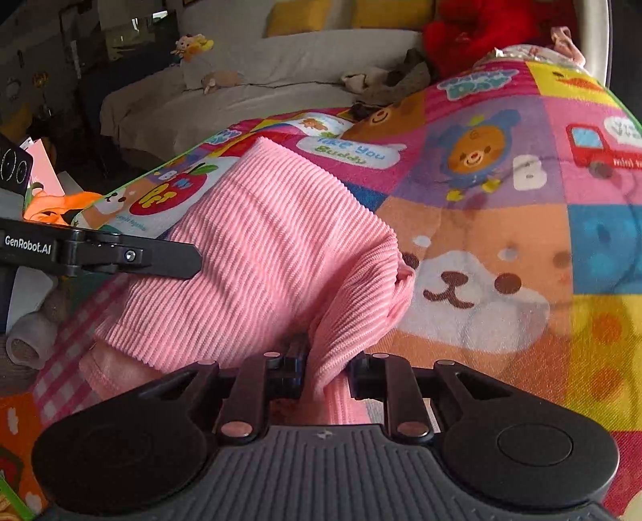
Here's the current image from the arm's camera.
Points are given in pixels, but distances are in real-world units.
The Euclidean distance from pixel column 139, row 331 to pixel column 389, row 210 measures 0.256 m.
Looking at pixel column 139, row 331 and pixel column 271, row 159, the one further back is pixel column 271, row 159.
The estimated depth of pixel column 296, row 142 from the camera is 0.419 m.
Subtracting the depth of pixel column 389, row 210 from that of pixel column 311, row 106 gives 0.578 m.
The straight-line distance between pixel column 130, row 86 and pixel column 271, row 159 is 2.287 m.
